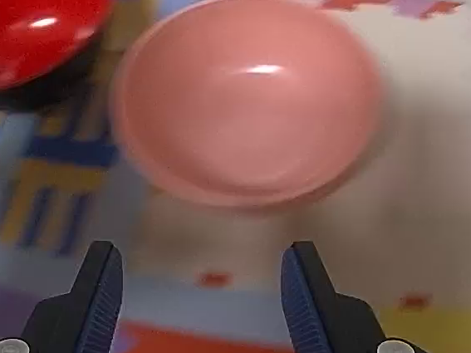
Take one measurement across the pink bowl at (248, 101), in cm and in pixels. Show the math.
Physical size ≈ 13.2 cm
Edge pixels: (110, 102), (385, 102)
Size in pixels = 385 - 110 = 275 px
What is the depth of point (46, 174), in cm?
29.3
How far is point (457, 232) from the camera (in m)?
0.241
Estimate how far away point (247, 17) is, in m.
0.285
